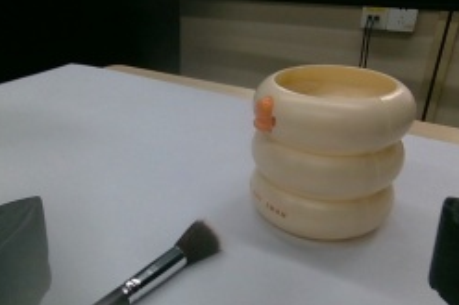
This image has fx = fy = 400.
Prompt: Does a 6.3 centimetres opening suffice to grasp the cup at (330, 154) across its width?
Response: No.

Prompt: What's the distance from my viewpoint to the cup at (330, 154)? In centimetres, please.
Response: 24.1 centimetres.

